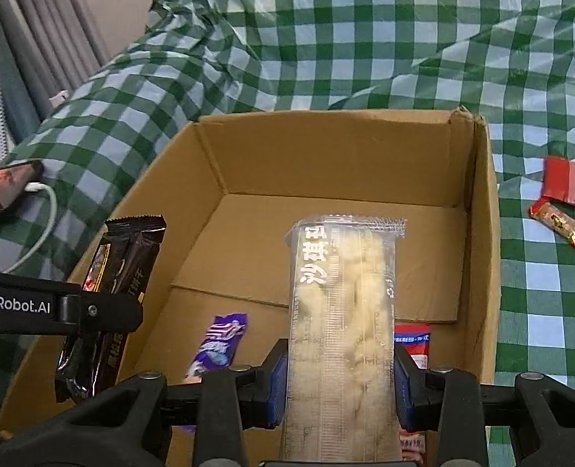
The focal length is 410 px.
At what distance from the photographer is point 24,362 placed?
0.226 meters

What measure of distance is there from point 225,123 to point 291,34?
0.904ft

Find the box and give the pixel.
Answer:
(483, 238)

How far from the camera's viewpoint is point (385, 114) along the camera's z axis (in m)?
0.322

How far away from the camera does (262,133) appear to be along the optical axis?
37.8cm

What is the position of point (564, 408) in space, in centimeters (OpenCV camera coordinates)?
(5.8, 3.7, 6.7)

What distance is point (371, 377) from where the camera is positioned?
4.64 inches

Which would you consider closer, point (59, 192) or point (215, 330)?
point (215, 330)

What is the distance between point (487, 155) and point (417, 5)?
0.351m

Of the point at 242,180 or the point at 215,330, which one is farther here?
the point at 242,180

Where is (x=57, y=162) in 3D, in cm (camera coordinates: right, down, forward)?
(-24.9, -7.7, 38.8)

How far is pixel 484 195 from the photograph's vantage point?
244 millimetres

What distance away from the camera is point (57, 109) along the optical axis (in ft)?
1.568

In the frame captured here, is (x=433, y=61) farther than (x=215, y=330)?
Yes

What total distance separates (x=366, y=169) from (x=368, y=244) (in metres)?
0.232

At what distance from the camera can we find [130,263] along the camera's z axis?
8.37 inches

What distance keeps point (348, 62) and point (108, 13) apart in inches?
27.36

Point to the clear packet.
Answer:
(346, 326)

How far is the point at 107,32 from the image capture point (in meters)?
0.900
